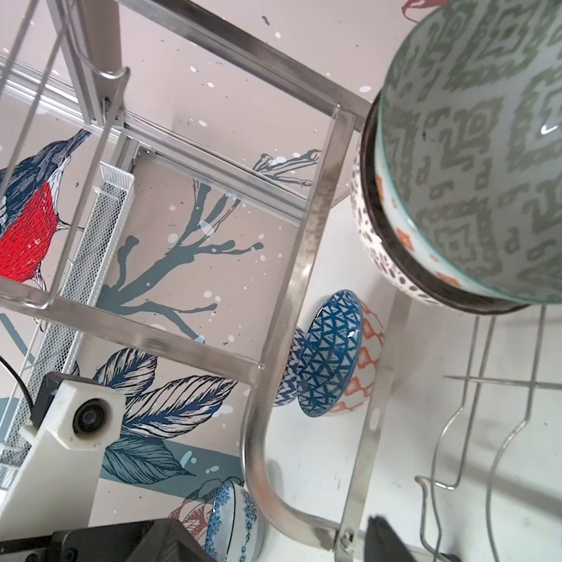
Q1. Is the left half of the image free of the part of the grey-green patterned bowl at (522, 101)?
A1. yes

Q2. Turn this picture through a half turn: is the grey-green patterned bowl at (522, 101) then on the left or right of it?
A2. left

